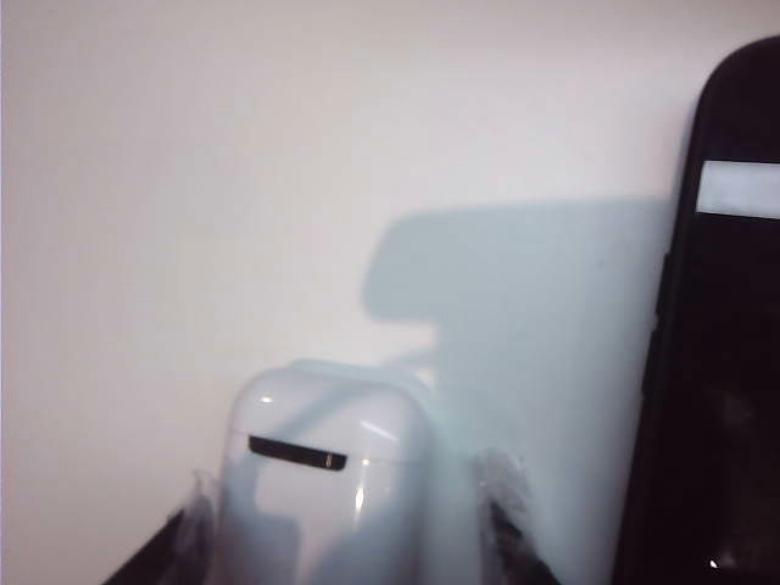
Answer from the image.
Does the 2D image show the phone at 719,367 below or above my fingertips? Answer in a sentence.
In the 2D image, the phone at 719,367 is above the fingertips.

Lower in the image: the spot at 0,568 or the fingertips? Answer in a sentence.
In the image, the spot at 0,568 appears lower than the fingertips.

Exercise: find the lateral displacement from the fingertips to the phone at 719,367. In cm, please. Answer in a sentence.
Seen from the wrist camera, the phone at 719,367 is offset from the fingertips by 6.1 cm to the right.

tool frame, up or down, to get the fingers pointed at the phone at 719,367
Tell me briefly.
Move the gripper up.

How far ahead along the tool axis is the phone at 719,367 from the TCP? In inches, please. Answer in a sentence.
Ignoring sideways offset, the phone at 719,367 is ahead of the fingertips along the gripper's pointing direction by 0.4 in.

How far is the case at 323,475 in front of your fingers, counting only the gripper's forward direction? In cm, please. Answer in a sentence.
Counting only the direction the gripper points, the case at 323,475 is ahead of the jaw tips by 0.7 cm.

